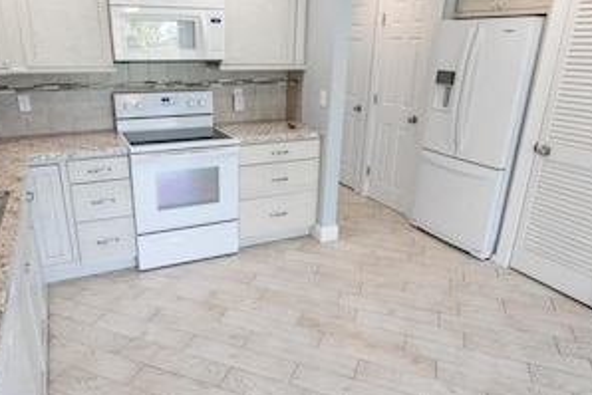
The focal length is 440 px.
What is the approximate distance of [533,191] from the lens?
3137mm

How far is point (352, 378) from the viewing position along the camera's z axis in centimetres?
222

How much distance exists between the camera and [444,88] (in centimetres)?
347

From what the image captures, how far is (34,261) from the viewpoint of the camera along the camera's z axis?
6.90ft

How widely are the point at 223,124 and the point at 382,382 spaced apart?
2.26m

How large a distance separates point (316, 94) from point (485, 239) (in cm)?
166

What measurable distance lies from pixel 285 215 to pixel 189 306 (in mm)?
1128

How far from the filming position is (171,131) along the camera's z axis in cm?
320

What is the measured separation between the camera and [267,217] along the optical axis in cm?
341

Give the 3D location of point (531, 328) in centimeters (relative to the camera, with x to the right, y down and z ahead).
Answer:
(134, 76, 270)

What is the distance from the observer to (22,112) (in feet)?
9.48

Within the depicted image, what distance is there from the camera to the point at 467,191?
3.47 meters

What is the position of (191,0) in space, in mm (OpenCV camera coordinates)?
(-722, -1319, 2888)

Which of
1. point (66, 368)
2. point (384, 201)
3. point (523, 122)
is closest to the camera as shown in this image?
point (66, 368)

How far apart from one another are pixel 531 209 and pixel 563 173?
0.33 m

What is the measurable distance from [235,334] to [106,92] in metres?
1.98

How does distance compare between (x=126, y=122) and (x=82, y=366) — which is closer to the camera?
(x=82, y=366)

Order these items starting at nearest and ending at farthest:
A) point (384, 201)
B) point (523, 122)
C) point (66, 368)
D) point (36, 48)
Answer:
point (66, 368)
point (36, 48)
point (523, 122)
point (384, 201)

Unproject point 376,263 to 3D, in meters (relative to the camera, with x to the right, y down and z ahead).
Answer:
(0.57, 0.49, 3.37)

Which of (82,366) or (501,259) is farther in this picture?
(501,259)

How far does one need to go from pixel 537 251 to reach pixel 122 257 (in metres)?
2.86

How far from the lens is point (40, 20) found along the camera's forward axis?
2.61 m
